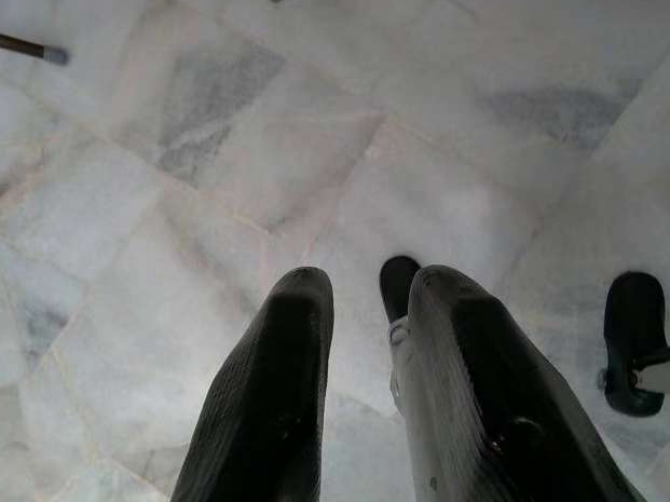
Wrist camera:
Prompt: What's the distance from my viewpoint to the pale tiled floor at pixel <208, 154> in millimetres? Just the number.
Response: 703

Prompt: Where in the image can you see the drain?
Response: can't see any drain

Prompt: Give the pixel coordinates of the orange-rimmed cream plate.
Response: no orange-rimmed cream plate in view

